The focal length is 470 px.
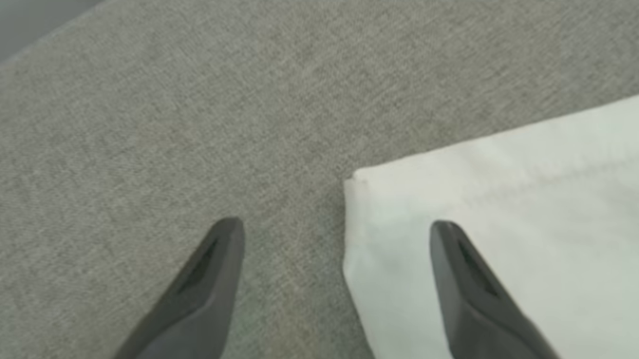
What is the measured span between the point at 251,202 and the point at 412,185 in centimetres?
4.7

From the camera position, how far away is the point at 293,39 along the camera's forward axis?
0.154 meters

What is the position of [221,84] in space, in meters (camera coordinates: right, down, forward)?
(-0.031, -0.030, 0.148)

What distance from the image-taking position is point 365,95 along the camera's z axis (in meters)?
0.146

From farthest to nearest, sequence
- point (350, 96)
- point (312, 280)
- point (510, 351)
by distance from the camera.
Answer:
1. point (350, 96)
2. point (312, 280)
3. point (510, 351)

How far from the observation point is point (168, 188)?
0.134 metres

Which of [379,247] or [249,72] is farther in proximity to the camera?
[249,72]

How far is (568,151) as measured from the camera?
0.430 feet

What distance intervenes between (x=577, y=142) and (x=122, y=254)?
0.433 feet

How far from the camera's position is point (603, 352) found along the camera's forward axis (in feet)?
0.379

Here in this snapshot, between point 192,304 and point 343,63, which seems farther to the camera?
point 343,63

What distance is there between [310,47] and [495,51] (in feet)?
0.195

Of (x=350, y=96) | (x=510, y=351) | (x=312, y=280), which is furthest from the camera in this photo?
(x=350, y=96)

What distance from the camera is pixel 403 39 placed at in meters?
0.154

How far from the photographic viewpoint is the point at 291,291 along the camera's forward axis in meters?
0.124

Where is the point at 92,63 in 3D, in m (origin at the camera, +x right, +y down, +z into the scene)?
(-0.074, -0.038, 0.152)

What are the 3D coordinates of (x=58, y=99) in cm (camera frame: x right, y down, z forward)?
(-8.3, -2.5, 14.7)

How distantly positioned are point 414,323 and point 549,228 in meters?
0.046

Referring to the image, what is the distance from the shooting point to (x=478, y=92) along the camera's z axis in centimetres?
14.6

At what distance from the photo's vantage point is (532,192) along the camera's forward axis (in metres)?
0.130

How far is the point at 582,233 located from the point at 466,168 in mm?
36

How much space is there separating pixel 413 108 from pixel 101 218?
0.321 feet

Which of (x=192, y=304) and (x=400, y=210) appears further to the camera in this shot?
(x=400, y=210)
